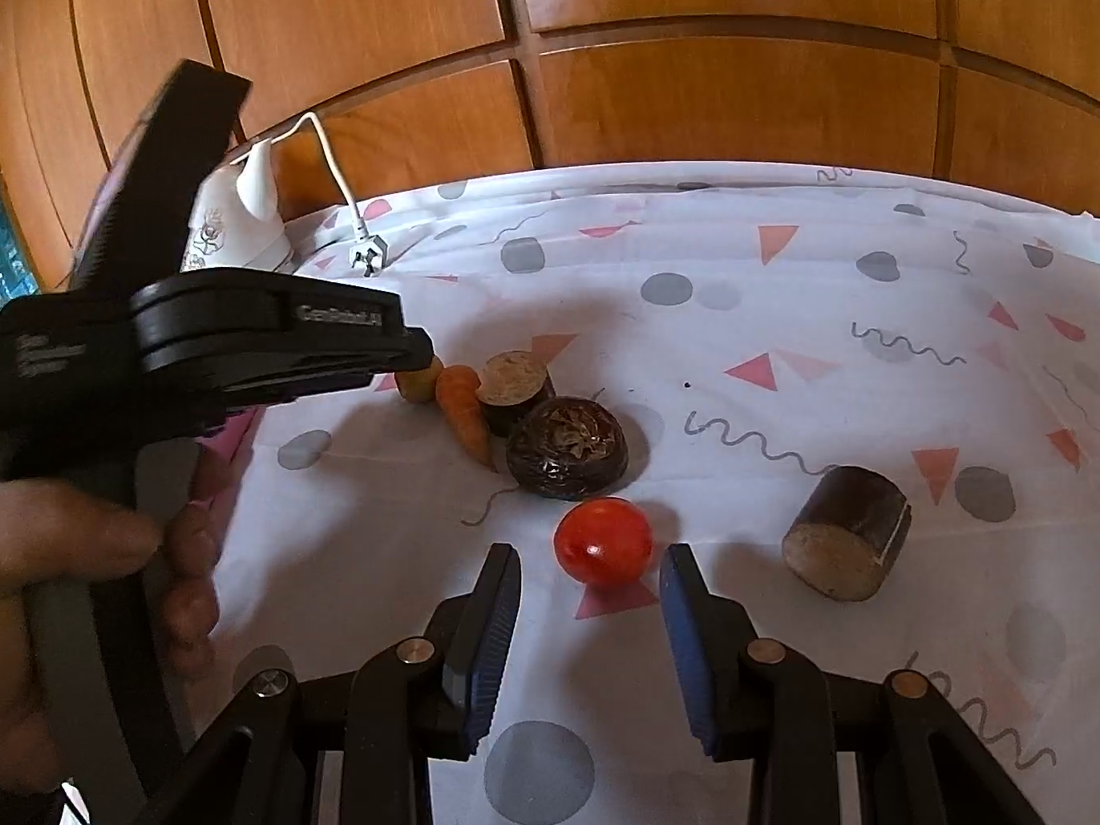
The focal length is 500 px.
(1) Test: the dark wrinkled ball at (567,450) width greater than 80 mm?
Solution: No
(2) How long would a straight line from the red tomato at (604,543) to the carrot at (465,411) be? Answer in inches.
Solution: 3.7 in
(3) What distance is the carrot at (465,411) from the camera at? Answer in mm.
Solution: That's 206 mm.
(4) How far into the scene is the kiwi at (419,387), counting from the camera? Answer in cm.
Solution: About 22.0 cm from the camera.
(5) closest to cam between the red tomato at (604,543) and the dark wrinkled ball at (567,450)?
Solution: The red tomato is nearer the lens.
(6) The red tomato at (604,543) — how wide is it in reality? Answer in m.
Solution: 0.030 m, roughly.
